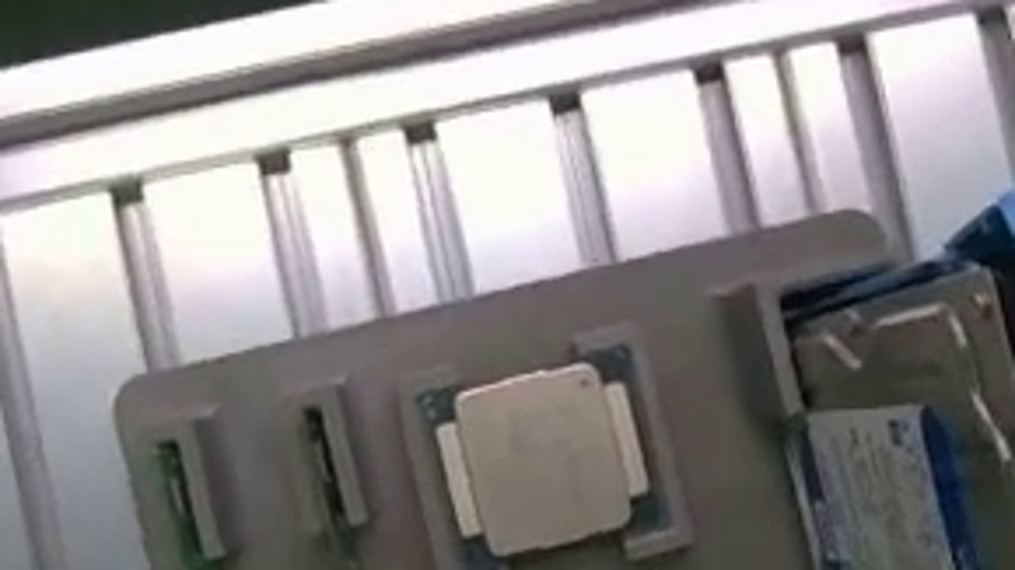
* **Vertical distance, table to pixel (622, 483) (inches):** 0.9
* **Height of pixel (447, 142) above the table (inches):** 0.0
